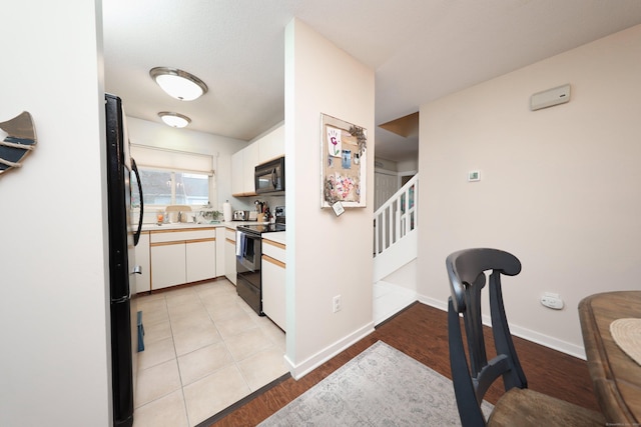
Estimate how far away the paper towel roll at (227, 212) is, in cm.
356.2
